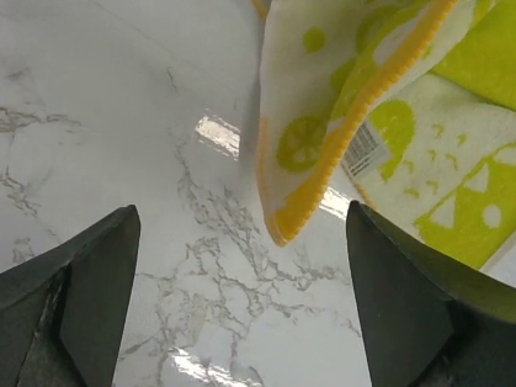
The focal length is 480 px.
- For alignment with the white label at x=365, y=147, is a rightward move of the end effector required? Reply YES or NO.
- YES
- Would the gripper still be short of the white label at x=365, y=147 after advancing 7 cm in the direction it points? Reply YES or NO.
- YES
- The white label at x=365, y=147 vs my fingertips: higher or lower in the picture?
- higher
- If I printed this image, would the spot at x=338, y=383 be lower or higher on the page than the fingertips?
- lower
